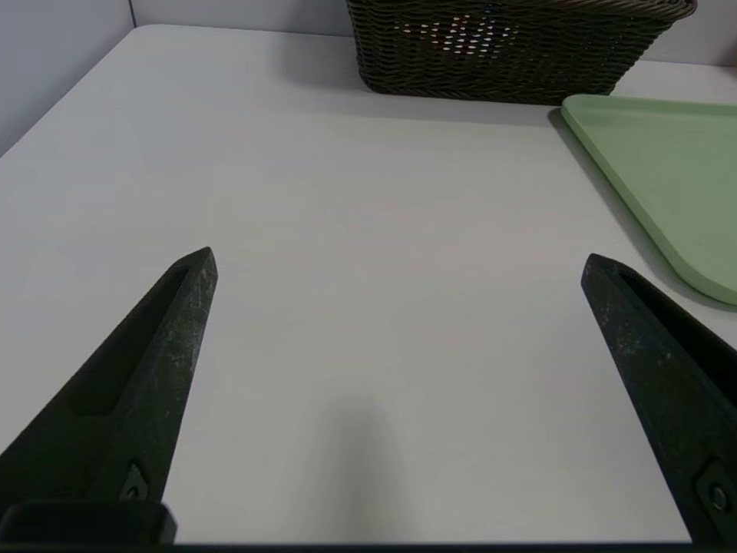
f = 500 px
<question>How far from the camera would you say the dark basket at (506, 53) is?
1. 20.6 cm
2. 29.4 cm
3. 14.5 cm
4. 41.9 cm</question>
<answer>4</answer>
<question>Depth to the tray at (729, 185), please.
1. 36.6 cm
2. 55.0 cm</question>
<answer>1</answer>
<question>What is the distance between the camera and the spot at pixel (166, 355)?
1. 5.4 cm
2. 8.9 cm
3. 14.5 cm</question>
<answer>2</answer>
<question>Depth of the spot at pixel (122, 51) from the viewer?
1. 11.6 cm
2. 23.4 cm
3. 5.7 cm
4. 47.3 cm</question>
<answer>4</answer>
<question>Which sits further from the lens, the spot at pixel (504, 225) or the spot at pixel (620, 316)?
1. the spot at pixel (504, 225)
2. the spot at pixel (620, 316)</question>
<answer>1</answer>
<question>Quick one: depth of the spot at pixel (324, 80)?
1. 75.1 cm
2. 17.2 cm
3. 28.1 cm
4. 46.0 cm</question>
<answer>4</answer>
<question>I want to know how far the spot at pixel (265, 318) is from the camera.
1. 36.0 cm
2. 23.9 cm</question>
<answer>2</answer>
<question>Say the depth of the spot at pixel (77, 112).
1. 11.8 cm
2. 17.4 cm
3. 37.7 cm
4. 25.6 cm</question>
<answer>3</answer>
